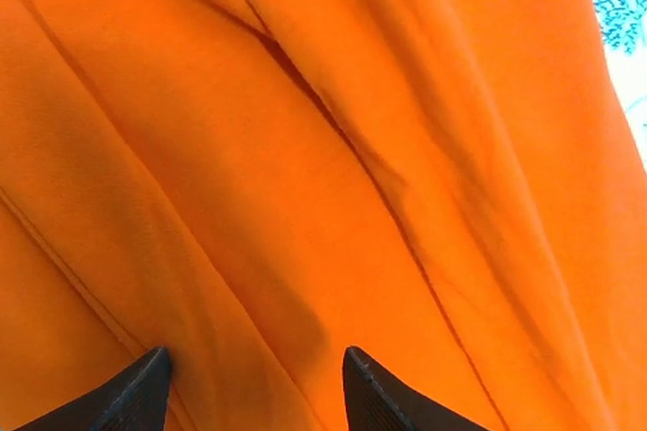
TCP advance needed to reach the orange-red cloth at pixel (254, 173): 36 millimetres.
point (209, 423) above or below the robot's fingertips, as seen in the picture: Below.
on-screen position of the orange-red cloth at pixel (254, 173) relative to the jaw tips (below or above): Above.
